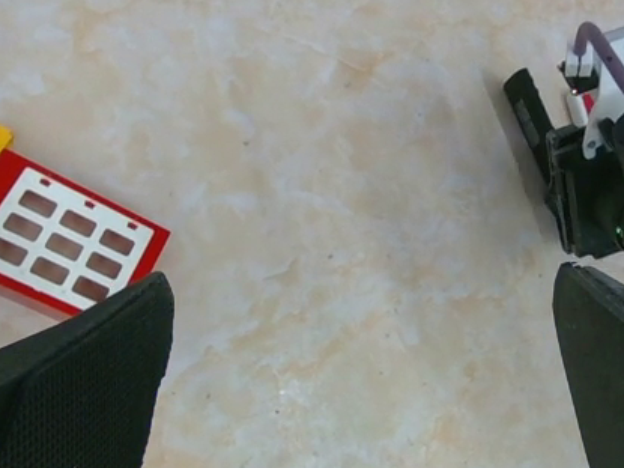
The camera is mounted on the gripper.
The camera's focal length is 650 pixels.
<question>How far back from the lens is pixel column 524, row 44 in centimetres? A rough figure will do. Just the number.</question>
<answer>59</answer>
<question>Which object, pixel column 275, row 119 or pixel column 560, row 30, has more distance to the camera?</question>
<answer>pixel column 560, row 30</answer>
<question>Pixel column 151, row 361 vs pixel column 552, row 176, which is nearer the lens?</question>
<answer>pixel column 151, row 361</answer>
